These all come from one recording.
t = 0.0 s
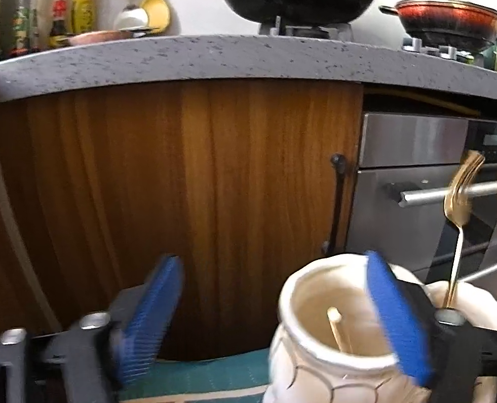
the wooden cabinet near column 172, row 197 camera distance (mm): 365
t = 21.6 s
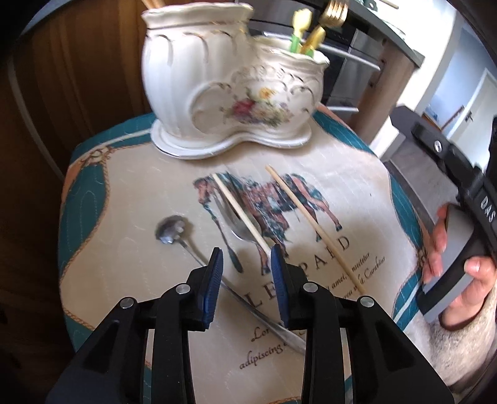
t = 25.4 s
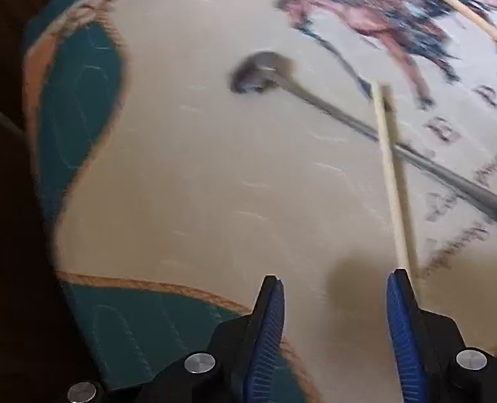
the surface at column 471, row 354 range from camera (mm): 70
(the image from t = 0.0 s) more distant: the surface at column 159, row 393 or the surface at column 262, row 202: surface at column 262, row 202
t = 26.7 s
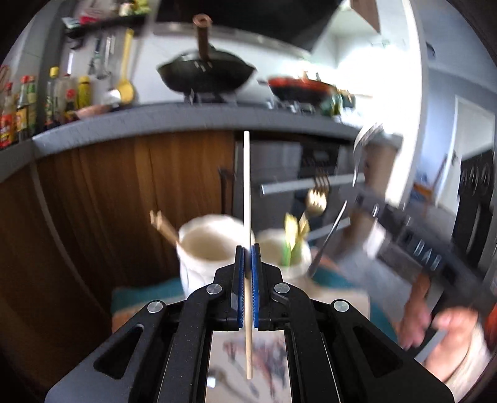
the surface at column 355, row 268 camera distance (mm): 1045
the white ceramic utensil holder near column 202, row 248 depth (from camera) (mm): 223
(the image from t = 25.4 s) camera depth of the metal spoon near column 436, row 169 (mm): 158
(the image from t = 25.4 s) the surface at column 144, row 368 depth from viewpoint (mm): 158
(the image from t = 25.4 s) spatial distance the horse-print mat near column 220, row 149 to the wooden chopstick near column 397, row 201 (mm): 83
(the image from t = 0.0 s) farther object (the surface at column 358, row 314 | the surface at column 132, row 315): surface at column 358, row 314
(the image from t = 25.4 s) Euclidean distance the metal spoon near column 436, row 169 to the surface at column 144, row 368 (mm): 152
